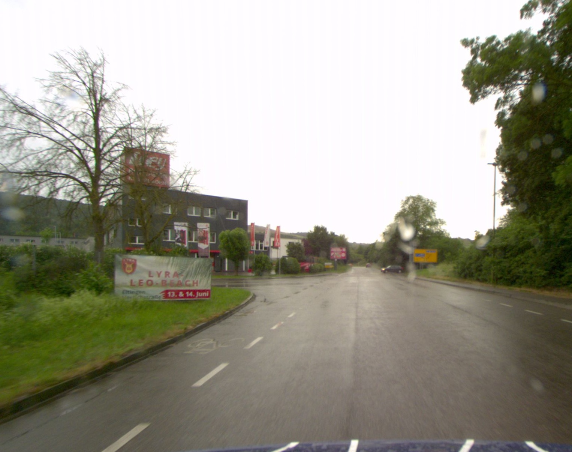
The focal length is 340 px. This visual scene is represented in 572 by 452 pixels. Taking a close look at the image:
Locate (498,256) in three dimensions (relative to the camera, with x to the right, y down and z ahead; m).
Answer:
(13.96, 1.85, 19.99)

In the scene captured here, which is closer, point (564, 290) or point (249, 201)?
point (564, 290)

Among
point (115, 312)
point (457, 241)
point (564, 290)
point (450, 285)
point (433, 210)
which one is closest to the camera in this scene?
point (115, 312)

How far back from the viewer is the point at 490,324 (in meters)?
7.93

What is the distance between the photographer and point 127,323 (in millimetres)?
10110

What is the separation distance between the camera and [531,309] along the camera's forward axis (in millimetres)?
10077

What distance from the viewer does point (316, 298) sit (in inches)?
664

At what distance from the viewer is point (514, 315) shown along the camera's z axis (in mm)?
9107

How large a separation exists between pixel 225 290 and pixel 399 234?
52.5 metres

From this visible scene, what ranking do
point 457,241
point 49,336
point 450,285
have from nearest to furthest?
point 49,336 → point 450,285 → point 457,241

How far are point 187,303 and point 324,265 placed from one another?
54073 mm

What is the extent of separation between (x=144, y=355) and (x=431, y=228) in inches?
2536

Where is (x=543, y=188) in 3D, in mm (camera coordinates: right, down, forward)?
(11348, -1769, 13364)

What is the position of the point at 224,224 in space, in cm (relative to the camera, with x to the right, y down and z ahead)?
(-916, 1, 5888)

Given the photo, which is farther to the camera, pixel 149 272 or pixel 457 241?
pixel 457 241

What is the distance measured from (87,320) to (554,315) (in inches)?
519

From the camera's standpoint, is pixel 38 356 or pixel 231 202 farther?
pixel 231 202

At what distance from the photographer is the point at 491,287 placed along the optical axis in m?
18.9

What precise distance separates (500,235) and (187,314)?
19.1 m

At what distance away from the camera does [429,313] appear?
10.2 meters

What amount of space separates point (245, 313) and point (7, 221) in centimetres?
903

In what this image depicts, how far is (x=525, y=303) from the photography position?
11.7 metres

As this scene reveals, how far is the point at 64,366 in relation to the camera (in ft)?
19.5
